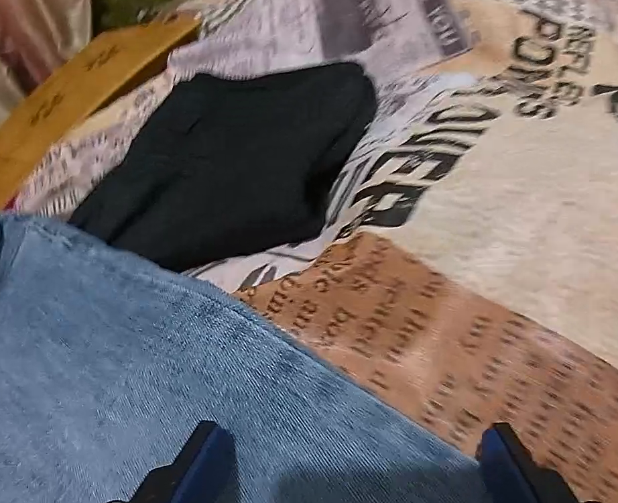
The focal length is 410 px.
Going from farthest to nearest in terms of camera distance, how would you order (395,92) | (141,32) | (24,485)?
1. (141,32)
2. (395,92)
3. (24,485)

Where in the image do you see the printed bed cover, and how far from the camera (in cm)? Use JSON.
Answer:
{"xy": [598, 202], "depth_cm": 14.0}

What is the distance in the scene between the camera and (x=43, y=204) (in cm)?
33.1

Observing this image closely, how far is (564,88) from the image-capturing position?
0.264 metres

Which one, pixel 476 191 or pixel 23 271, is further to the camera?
pixel 23 271

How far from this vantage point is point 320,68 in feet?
1.137

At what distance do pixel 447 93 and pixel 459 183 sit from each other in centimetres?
12.3

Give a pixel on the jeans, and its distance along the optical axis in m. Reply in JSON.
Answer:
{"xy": [108, 404], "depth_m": 0.134}

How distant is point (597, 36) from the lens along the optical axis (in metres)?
0.262

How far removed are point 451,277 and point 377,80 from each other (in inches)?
10.18

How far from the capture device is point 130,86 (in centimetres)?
54.4

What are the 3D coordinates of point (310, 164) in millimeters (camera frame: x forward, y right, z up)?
(204, 0, 43)

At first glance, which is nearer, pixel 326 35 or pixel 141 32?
pixel 326 35

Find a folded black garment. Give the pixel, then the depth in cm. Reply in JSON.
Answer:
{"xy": [237, 163], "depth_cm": 26.7}

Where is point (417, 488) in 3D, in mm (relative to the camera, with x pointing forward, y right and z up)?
(100, 30, -66)

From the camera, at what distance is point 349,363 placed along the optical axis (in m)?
0.134

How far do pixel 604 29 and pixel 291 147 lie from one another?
30.5 centimetres

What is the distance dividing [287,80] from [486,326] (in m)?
0.294

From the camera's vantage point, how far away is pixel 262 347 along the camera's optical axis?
133 millimetres

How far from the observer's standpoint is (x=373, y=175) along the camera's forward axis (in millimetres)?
187
